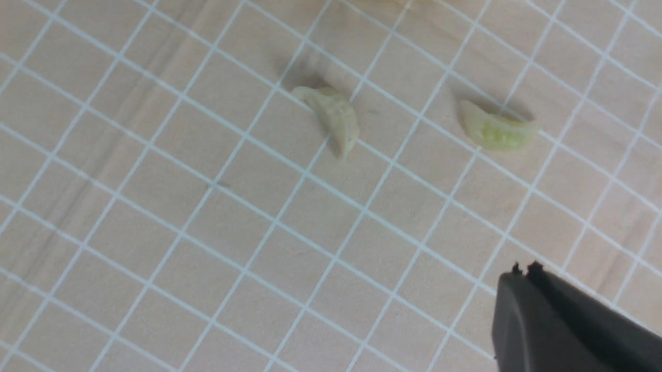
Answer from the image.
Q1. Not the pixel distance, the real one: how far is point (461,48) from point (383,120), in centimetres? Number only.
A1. 8.1

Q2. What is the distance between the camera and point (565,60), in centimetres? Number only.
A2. 36.0

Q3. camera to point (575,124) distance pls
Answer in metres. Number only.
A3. 0.358

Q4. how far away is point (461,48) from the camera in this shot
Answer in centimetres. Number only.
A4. 35.1

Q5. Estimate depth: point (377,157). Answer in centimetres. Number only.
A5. 33.9

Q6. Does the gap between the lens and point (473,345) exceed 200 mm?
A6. yes

